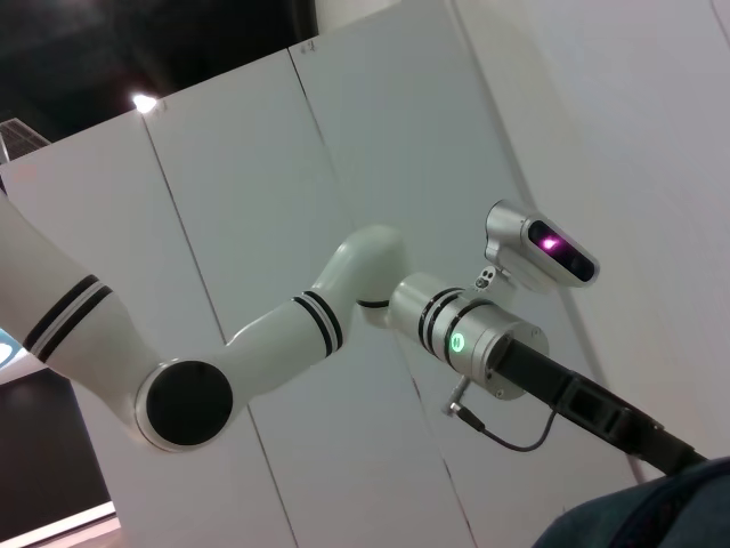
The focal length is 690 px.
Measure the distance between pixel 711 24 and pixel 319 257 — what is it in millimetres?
942

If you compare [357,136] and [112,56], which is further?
[112,56]

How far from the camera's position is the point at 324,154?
1.476m

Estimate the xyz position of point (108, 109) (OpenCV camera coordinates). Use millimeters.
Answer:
(-1528, -969, 4028)

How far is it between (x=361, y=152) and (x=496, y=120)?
29.2cm

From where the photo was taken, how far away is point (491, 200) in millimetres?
1455

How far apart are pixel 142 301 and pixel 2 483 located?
11.115 ft

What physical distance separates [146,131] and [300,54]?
1.215ft

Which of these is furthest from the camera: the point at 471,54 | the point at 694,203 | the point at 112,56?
the point at 112,56

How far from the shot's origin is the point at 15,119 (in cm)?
369.3

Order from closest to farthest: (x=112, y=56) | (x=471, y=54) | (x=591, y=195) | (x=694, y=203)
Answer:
(x=694, y=203) → (x=591, y=195) → (x=471, y=54) → (x=112, y=56)

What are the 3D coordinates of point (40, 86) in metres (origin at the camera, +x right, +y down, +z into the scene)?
(-1.810, -1.036, 3.795)

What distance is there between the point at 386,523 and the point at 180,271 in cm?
69.0

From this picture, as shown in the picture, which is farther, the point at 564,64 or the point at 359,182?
the point at 359,182

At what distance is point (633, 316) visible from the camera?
108.5cm

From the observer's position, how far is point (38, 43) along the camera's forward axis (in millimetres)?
3528

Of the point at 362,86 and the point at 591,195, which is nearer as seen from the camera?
the point at 591,195

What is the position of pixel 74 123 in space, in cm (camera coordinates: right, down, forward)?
(-172.1, -88.0, 402.0)

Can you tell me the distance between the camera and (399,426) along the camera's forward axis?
57.69 inches

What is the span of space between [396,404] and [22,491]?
140.99 inches

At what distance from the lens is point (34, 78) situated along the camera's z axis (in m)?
3.720

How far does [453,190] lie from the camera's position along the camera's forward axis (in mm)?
1460

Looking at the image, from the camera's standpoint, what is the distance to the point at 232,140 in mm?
1484
